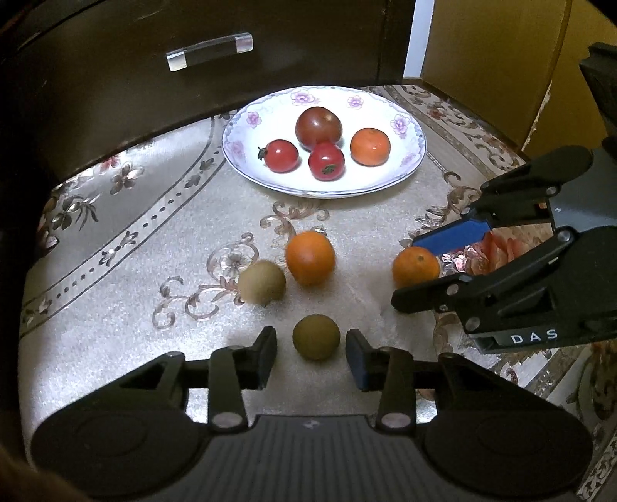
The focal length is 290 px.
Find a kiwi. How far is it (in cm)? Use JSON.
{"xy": [316, 337], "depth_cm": 14.5}
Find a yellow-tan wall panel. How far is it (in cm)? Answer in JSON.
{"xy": [490, 58], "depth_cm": 51.3}
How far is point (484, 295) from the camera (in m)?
0.111
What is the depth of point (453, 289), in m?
0.130
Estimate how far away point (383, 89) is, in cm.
33.6
